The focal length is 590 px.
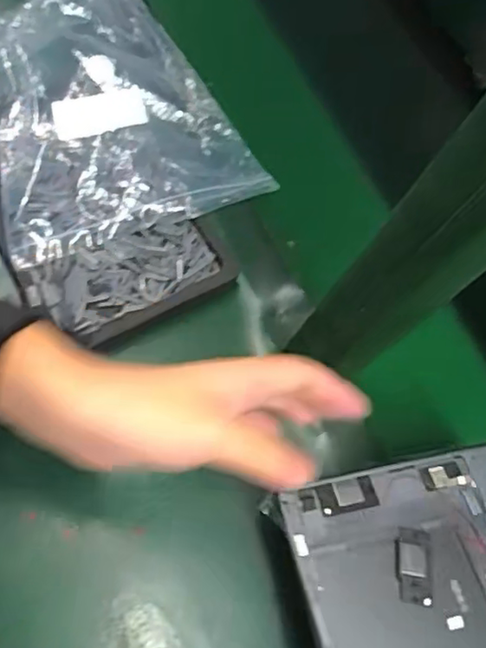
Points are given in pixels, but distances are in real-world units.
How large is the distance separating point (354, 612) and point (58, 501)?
7.81 inches

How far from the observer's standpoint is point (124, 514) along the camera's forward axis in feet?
1.322

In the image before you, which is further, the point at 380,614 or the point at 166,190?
the point at 166,190

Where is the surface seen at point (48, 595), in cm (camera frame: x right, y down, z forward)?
(-12.3, 17.1, 37.6)

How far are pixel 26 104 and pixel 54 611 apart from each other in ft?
1.273

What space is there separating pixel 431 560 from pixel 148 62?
45.8 centimetres

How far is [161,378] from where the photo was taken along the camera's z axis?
271 mm

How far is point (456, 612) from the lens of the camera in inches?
13.89

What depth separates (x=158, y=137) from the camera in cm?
49.5

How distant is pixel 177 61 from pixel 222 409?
40.7 cm

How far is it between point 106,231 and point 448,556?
317 mm

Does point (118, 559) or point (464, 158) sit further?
point (118, 559)

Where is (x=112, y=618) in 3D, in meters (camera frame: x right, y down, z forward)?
(-0.083, 0.183, 0.376)

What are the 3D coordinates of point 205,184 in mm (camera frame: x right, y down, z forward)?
(-31, -115, 480)

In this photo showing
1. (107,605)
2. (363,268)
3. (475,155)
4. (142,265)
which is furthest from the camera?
(142,265)

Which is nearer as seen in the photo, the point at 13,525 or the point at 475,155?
the point at 475,155

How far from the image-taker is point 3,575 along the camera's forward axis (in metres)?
0.376

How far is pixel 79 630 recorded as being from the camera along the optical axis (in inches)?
14.59

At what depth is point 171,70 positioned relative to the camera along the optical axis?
0.537 meters

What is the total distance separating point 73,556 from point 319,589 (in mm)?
160

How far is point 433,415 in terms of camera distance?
489 mm

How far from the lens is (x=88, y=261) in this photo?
44.2cm

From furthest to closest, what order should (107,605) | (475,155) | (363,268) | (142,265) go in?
(142,265) → (107,605) → (363,268) → (475,155)
